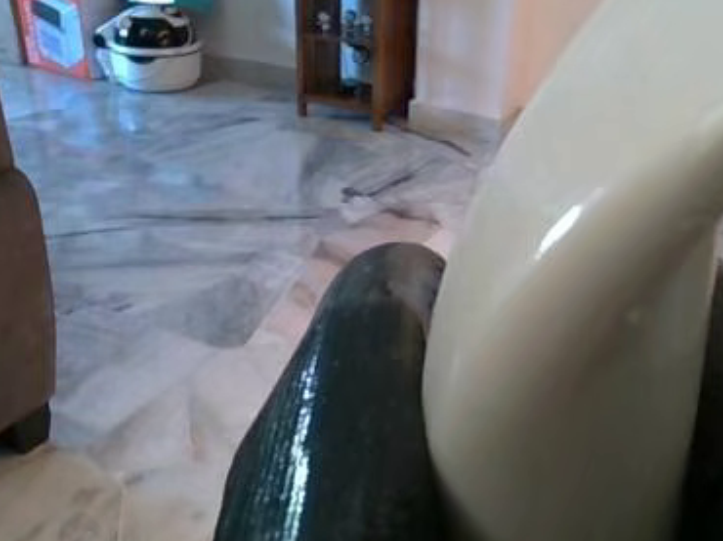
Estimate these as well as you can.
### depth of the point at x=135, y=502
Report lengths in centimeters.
Approx. 113.5 cm

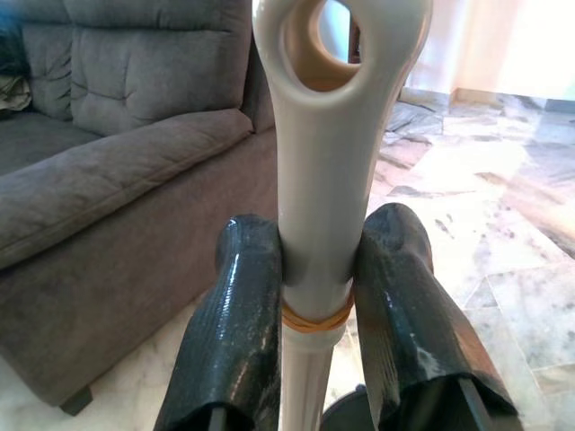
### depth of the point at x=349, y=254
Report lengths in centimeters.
Approx. 8.9 cm

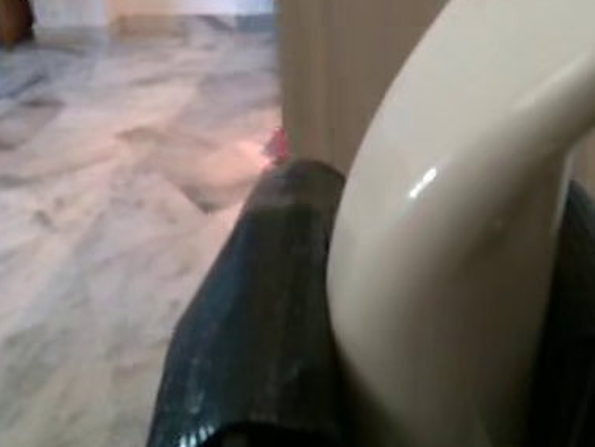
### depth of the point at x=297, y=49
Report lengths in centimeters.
Approx. 82.9 cm

